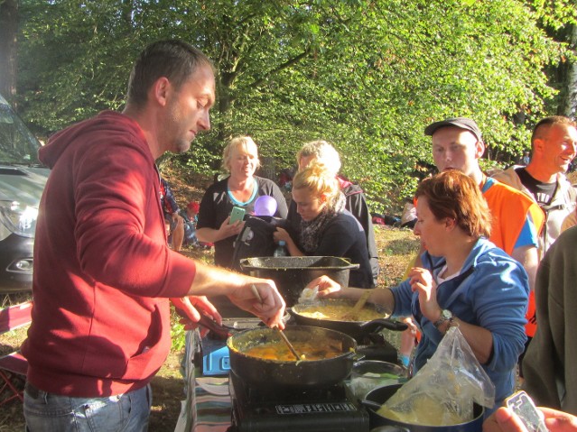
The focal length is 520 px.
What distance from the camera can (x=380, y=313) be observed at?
231 cm

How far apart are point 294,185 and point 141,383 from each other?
1937mm

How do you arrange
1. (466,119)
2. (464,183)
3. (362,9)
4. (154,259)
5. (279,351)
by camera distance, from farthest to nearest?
(362,9) > (466,119) > (464,183) > (279,351) > (154,259)

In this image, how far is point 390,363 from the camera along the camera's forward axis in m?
2.09

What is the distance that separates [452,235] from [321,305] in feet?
2.15

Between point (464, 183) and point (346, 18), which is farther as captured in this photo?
point (346, 18)

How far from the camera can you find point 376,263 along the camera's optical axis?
3800 millimetres

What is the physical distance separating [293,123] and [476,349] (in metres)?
9.09

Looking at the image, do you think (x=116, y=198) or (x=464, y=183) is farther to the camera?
(x=464, y=183)

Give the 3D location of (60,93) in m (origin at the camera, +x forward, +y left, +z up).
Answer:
(10.70, 4.80, 2.58)

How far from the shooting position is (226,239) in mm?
4163

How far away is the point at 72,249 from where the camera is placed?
4.93ft

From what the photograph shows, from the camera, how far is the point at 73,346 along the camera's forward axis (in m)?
1.52

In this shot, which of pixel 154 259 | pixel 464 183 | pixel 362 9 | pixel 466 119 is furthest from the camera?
pixel 362 9

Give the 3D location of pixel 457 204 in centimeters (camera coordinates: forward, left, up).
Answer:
(211, -66, 5)

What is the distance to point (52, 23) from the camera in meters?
10.8

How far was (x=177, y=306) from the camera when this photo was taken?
204 centimetres

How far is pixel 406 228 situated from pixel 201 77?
1269cm

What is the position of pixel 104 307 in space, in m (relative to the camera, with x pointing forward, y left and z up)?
(1.53, 0.55, -0.27)

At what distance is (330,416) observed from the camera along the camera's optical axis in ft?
4.58

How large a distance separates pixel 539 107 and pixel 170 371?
33.1 ft

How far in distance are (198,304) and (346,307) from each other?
682mm

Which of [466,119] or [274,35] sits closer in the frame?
[466,119]
